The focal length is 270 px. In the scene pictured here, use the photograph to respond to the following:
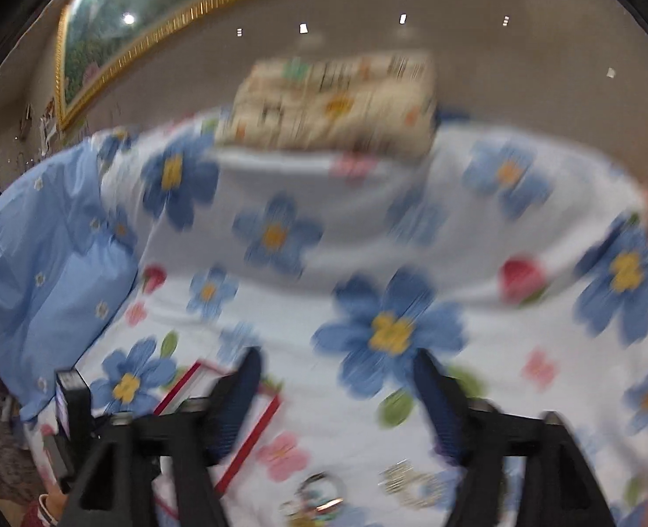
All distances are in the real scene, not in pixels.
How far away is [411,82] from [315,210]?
31.7 cm

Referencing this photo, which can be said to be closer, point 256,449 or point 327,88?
point 256,449

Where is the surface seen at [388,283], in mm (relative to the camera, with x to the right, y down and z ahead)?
(124, 38, 514)

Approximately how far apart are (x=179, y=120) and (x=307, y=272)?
65.1cm

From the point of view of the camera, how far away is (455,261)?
46.7 cm

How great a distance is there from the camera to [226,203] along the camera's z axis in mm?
521

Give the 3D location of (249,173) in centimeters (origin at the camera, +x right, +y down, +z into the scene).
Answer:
(-14.4, -17.6, 49.2)

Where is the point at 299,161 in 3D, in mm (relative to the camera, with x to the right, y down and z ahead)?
(-47, -192, 481)

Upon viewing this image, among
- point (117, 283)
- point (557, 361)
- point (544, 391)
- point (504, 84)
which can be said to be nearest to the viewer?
point (544, 391)

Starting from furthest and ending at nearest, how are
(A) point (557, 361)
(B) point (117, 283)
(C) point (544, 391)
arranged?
1. (B) point (117, 283)
2. (A) point (557, 361)
3. (C) point (544, 391)

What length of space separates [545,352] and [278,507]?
53.2 centimetres

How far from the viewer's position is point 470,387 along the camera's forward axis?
0.370 metres

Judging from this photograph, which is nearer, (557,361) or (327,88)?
(557,361)

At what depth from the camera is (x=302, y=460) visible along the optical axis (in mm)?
319

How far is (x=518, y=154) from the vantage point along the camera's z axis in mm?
397

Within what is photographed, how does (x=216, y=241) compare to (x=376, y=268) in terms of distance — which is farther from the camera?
(x=216, y=241)

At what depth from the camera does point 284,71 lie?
0.502m

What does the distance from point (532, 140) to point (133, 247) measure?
108.8 cm

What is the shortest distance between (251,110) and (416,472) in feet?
2.359

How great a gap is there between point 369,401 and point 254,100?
24.88 inches

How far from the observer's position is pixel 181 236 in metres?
0.590

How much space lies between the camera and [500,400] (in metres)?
0.335

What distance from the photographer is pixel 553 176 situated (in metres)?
0.359
